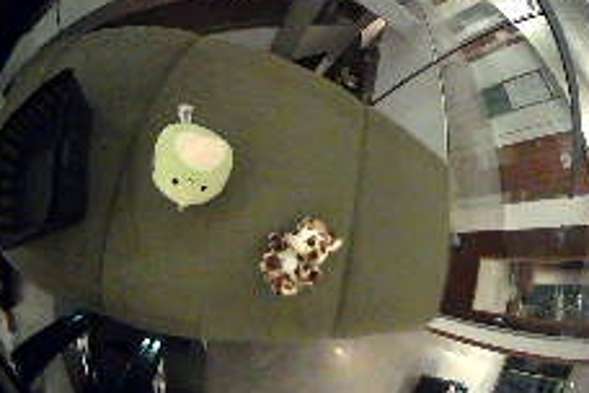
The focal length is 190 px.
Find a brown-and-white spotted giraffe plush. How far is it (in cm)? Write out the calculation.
Location: (295, 254)
Opposite edges: (270, 281), (325, 226)
Size in the image = √((325 - 270)² + (281 - 226)²) = 78 px
Physical size ≈ 15.2 cm
Depth = focal length × physical size / size in the image = 190 × 15.2 / 78 = 37.0 cm
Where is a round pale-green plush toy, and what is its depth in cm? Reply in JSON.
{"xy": [192, 161], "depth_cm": 23.9}
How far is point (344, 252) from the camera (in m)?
0.500
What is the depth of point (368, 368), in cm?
109.6
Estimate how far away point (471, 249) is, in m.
1.402
